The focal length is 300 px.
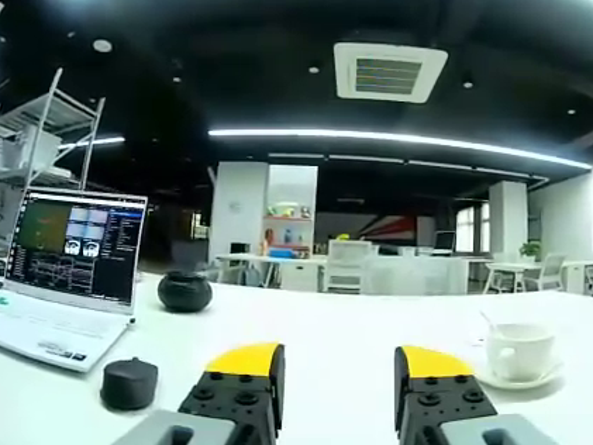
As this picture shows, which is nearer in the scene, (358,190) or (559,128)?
(559,128)

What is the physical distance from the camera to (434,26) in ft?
5.80

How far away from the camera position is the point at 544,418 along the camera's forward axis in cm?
17.3

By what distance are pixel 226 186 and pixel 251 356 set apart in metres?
5.70

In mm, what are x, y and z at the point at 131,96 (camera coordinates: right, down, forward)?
(-2165, -1564, 3150)

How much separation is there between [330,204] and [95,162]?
4.87 meters

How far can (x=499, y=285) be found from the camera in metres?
3.55

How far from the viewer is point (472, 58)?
6.583 ft

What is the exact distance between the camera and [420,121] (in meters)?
3.37

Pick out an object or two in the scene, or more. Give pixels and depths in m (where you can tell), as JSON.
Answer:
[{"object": "lit screen", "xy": [71, 252]}, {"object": "broad white desk", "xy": [323, 330], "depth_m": 0.600}]

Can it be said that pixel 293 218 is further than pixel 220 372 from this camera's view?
Yes

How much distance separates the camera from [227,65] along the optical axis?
103.05 inches

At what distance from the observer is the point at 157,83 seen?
2.92 metres

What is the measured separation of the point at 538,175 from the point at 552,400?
641.8cm

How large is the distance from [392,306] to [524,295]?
611mm

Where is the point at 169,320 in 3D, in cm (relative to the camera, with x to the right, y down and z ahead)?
(-27.2, 20.5, 56.6)

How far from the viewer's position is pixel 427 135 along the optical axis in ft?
12.19

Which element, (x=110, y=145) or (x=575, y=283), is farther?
(x=110, y=145)
